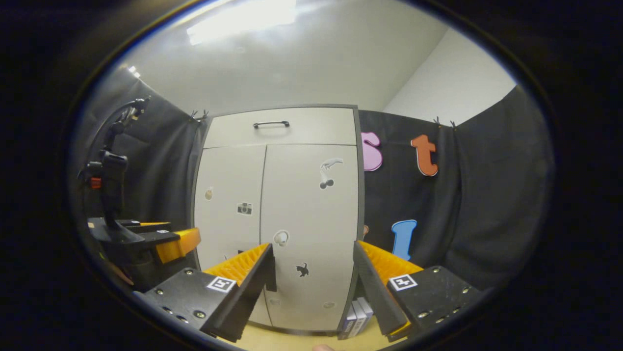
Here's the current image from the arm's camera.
[INFO] the spot at pixel <283, 158> depth (from camera): 409mm
[INFO] range to the spot at pixel <227, 185>: 400mm
[INFO] viewer distance to the spot at pixel <328, 161>: 400mm
[INFO] real distance the spot at pixel <350, 291> to the spot at pixel <206, 264>: 448mm
[INFO] distance camera to the spot at pixel <215, 157>: 428mm
[INFO] the spot at pixel <332, 222> distance to camera: 362mm
